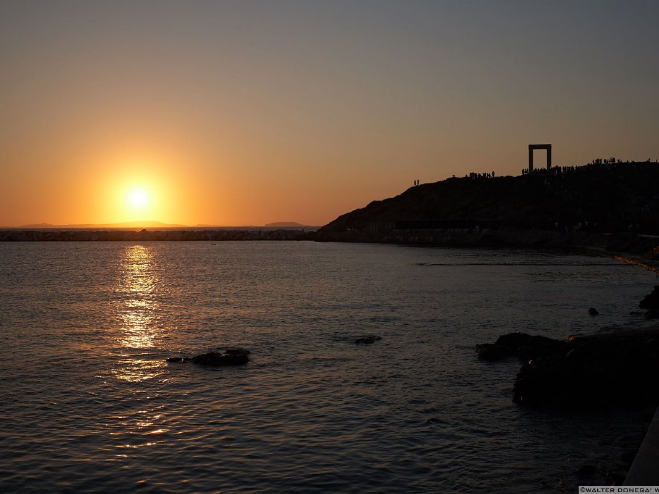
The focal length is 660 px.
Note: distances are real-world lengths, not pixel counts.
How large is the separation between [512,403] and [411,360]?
5.83 metres

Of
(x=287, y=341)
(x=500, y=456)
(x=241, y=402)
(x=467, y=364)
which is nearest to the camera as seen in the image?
(x=500, y=456)

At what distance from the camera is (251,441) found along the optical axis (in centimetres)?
1361

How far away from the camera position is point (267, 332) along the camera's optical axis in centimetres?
2880

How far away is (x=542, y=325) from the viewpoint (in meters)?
29.1

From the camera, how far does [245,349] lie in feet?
79.9

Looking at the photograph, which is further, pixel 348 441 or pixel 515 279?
pixel 515 279

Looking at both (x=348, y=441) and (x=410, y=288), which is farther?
(x=410, y=288)

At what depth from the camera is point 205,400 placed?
17007 millimetres

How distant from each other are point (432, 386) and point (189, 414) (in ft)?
21.7

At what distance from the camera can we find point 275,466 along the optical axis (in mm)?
12185

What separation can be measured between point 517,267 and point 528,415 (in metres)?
57.3

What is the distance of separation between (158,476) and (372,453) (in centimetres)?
402

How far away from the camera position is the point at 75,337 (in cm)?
2826

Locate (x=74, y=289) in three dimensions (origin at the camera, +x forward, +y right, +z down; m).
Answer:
(53.56, -20.58, 3.47)

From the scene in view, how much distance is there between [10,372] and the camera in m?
20.6

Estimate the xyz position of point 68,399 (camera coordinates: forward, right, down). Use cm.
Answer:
(1733, -682, 398)

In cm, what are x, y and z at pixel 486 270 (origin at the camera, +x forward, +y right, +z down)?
(6687, 1607, 238)

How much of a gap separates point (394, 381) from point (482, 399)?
3025 millimetres

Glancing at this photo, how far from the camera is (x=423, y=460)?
1241cm

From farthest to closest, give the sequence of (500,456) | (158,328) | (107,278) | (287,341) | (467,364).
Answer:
(107,278)
(158,328)
(287,341)
(467,364)
(500,456)

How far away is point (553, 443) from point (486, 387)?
4762 millimetres

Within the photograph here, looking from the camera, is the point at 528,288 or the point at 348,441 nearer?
the point at 348,441
